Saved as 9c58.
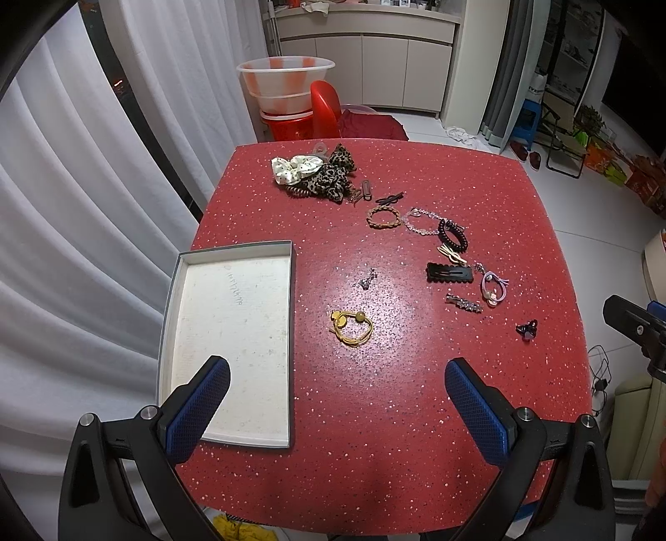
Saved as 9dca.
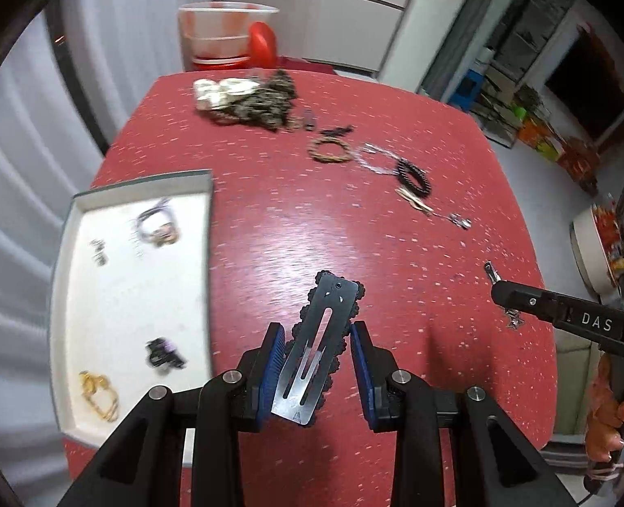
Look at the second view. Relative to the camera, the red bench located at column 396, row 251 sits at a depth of 283 millimetres.
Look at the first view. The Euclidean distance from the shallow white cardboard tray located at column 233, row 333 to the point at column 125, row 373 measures 374 millimetres.
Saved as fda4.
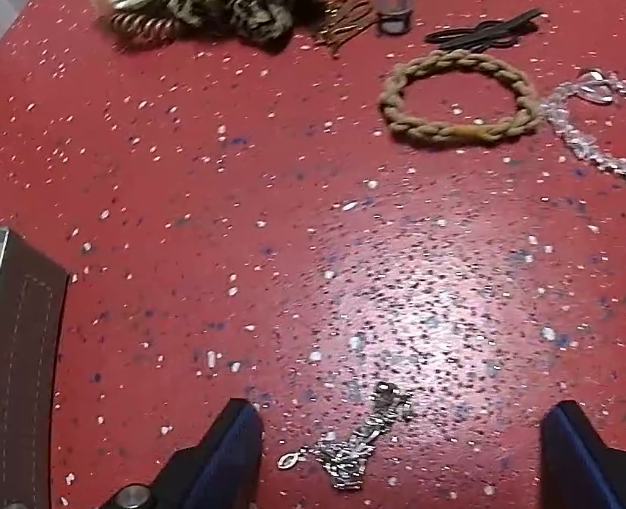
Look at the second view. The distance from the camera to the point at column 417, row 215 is 310 millimetres.
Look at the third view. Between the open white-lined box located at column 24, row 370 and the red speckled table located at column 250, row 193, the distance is 99 millimetres.
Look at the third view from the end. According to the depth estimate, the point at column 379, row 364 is 328 millimetres from the camera.
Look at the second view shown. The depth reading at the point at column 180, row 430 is 62 millimetres.
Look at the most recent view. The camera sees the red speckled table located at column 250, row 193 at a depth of 156 millimetres.
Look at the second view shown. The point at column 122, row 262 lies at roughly 222 millimetres from the camera.
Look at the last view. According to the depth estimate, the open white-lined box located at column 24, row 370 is 125 millimetres from the camera.
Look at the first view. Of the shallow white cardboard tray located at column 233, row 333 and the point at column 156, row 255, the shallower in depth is the shallow white cardboard tray located at column 233, row 333.
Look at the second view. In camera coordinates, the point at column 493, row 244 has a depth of 320 millimetres.
